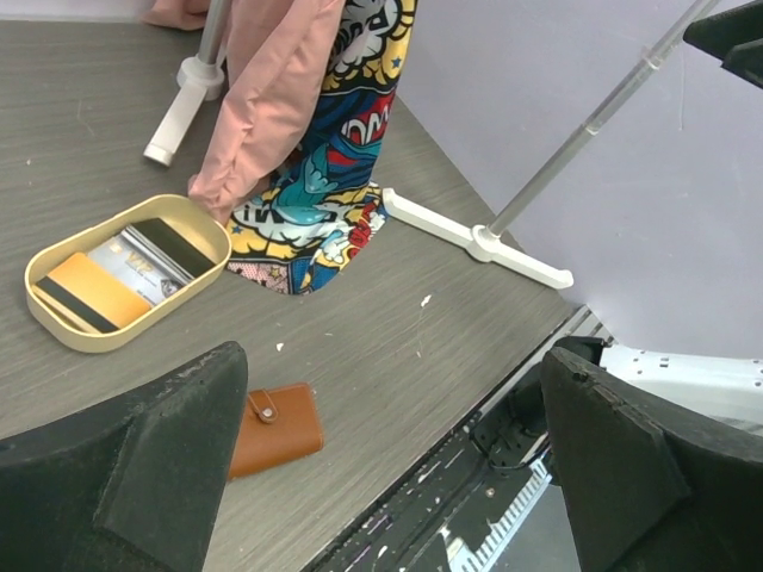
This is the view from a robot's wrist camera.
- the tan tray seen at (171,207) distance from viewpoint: 21.9 inches
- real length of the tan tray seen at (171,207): 7.7 inches
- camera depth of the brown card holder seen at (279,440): 18.6 inches
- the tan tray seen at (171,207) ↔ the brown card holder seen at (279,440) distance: 11.0 inches
